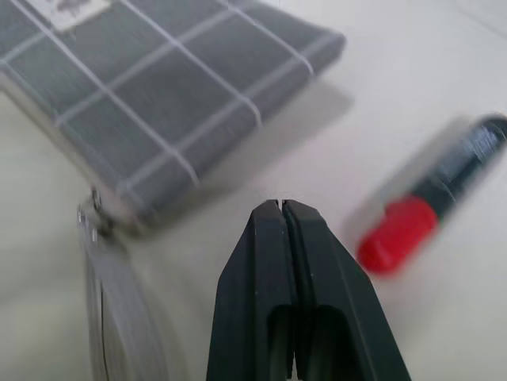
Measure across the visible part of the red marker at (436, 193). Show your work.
Actual span ≈ 1.6 cm
Edges: (422, 180), (451, 208)
Span in pixels = √((451 - 422)² + (208 - 180)²) = 40 px
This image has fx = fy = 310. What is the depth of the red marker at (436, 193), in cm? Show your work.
Depth = focal length · actual span / span in pixels = 310 · 1.6 / 40 = 12.4 cm
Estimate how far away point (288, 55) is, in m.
0.138
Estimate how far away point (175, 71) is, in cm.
12.7
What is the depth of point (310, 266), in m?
0.063
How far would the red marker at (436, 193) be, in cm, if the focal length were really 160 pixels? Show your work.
Depth = focal length · actual span / span in pixels = 160 · 1.6 / 40 = 6.4 cm
